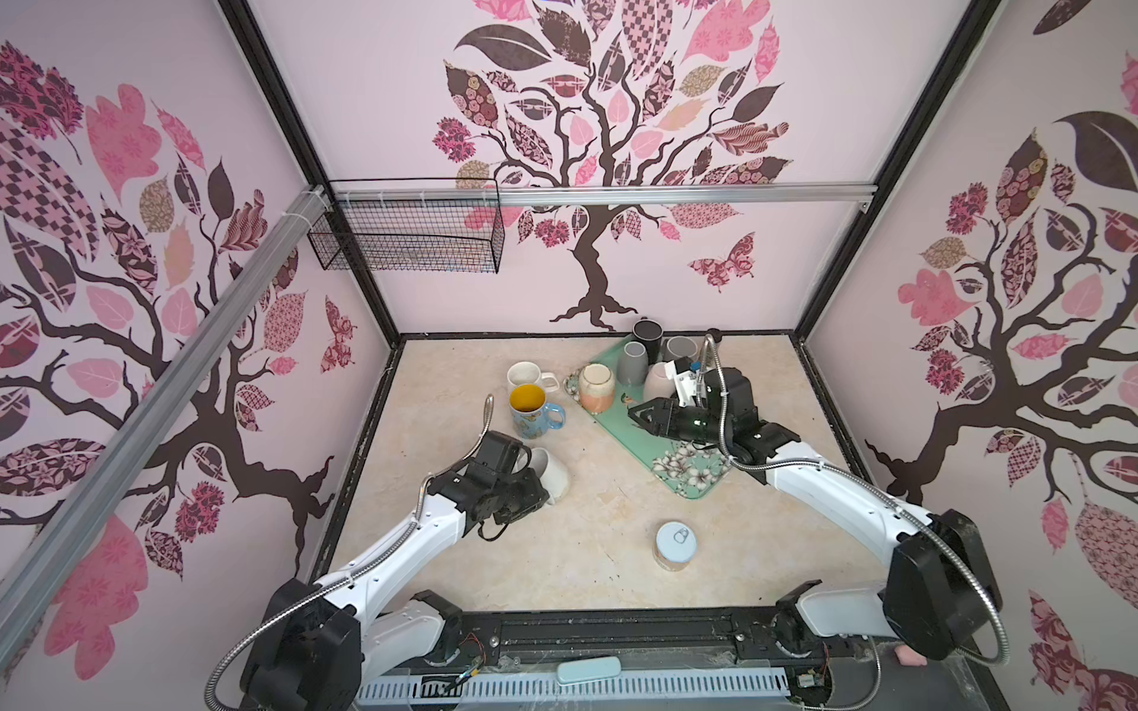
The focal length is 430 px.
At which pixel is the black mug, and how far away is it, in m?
(648, 330), 1.111 m
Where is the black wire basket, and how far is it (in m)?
(397, 217), 0.949 m
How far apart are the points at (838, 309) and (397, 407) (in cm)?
119.3
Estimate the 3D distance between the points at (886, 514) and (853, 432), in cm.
71.1
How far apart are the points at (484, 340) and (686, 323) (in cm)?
59.7
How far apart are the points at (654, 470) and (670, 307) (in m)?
0.498
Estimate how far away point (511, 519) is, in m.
0.756
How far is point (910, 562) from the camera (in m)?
0.416
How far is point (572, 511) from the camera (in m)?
0.907
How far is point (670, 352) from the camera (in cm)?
104.1
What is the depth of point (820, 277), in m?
1.155
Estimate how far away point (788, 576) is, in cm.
82.8
